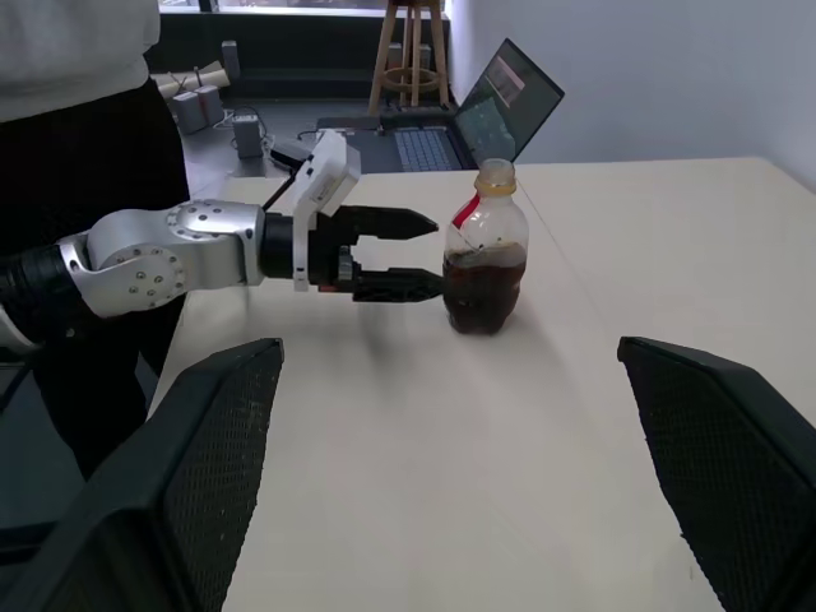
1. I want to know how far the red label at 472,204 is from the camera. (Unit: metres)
approx. 0.389 metres
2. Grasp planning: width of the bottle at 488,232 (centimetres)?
approx. 6.3 centimetres
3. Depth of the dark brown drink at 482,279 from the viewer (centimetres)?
approx. 40.3 centimetres
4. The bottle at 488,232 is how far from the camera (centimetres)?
approx. 38.3 centimetres
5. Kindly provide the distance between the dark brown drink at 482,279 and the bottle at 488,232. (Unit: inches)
approx. 1.6 inches
